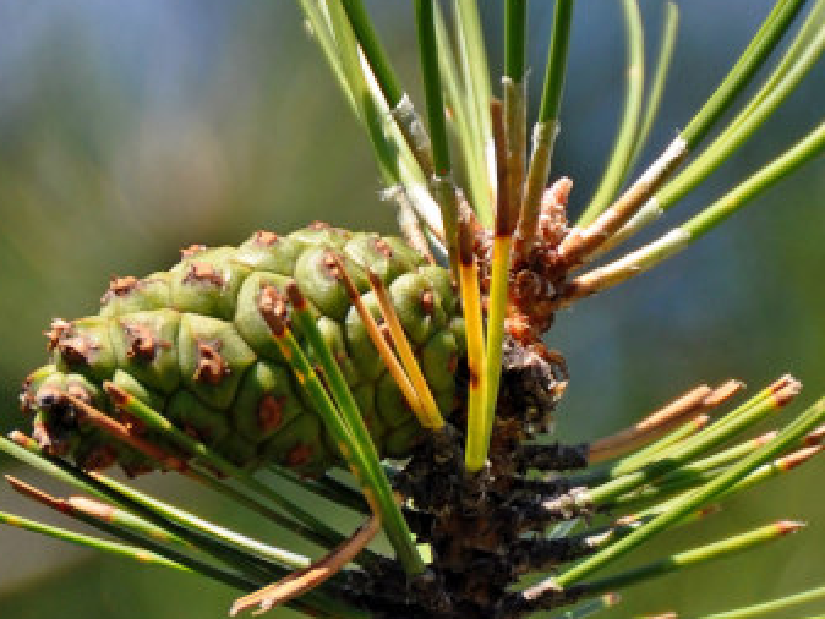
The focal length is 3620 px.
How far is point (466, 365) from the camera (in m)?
0.414
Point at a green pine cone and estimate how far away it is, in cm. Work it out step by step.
Location: (238, 353)
Endpoints: (23, 402), (459, 309)
Apparent span = sqrt((459 - 23)**2 + (402 - 309)**2) = 446 px
True span ~ 4.9 cm
Distance = focal length * true span / apparent span = 3620 * 4.9 / 446 = 39.8 cm
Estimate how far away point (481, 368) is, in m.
0.402
